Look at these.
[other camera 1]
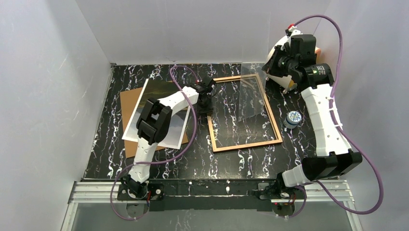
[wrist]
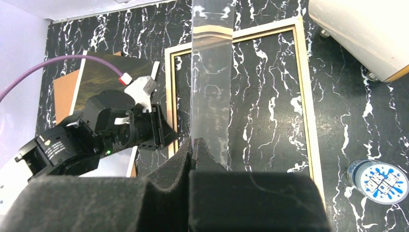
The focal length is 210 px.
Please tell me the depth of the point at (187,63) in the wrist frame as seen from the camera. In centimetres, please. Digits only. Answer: 54.9
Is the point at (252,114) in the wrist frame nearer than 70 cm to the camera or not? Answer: yes
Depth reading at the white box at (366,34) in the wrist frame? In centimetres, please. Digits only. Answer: 26.8
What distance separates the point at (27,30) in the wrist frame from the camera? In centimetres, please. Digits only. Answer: 74.6
